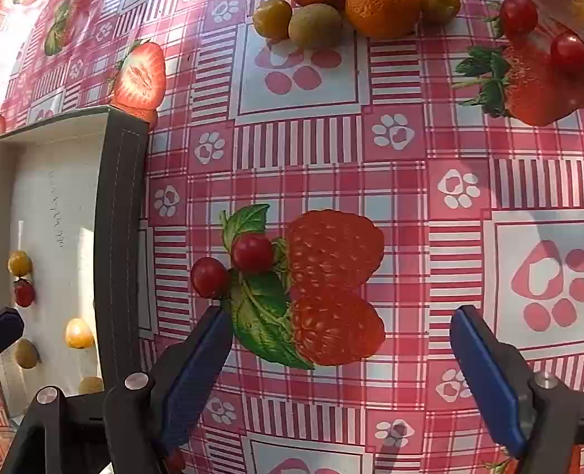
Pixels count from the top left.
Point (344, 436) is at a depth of 160 mm.
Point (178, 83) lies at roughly 193 mm from the camera.
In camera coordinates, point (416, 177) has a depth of 149 mm.
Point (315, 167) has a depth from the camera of 165 mm.
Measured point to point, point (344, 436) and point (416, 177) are 139 mm apart.
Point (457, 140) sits 142 mm from the camera.
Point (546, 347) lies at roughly 127 mm from the camera.
